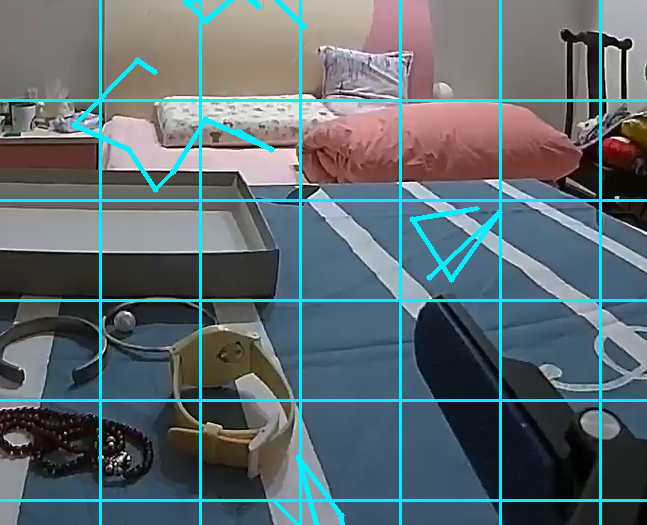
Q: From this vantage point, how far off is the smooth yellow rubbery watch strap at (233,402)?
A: 0.30 m
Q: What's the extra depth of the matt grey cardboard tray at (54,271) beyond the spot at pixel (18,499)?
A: 0.15 m
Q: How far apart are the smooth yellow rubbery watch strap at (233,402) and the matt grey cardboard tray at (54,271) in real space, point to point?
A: 0.16 m
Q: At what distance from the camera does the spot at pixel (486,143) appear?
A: 1.43 m
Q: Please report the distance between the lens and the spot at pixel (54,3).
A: 2.00 m
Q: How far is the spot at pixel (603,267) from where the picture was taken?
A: 0.50 m
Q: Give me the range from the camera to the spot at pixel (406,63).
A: 2.47 m
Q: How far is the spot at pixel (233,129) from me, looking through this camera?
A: 1.97 m
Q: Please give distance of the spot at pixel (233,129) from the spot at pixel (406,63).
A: 0.95 m
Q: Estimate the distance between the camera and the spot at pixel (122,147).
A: 1.85 m
